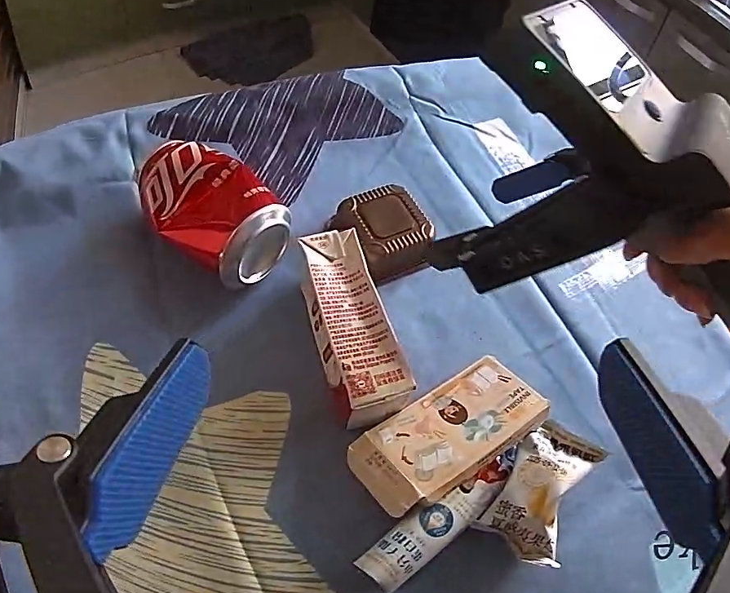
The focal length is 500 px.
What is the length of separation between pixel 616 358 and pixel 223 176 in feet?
0.941

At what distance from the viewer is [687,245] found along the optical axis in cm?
17.1

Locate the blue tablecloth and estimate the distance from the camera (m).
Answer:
(0, 263), 0.321 m

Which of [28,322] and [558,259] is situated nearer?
[558,259]

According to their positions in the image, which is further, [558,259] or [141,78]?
[141,78]

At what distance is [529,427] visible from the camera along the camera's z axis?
0.286 meters

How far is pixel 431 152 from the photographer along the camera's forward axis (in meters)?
0.430

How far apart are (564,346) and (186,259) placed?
28.0 centimetres

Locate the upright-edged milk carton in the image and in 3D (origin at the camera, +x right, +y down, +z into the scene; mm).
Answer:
(355, 329), at (-6, 18, 283)

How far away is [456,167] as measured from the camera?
1.396 feet

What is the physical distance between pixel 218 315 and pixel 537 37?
0.851 feet

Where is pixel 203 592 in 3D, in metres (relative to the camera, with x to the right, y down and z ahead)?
(-0.093, 0.172, 0.240)

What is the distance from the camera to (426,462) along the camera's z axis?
0.269 meters

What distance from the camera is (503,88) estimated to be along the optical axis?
47.4 cm

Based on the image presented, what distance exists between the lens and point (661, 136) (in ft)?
0.558

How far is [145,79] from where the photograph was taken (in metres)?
1.518

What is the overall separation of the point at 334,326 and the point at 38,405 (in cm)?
20.8

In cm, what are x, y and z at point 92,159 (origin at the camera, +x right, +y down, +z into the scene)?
(-22.9, -10.3, 36.2)
